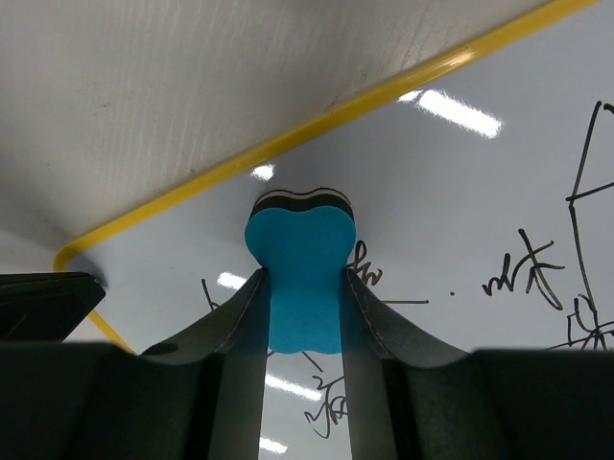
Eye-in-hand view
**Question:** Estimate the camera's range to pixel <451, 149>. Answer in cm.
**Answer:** approximately 13.7 centimetres

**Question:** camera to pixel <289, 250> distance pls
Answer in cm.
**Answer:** approximately 14.0 centimetres

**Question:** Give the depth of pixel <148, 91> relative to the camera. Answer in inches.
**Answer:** approximately 5.4 inches

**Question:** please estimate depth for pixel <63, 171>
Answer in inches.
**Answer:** approximately 6.2 inches

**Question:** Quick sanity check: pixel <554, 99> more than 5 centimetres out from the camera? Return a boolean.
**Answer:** true

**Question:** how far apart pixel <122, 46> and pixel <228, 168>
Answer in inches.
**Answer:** approximately 2.2 inches

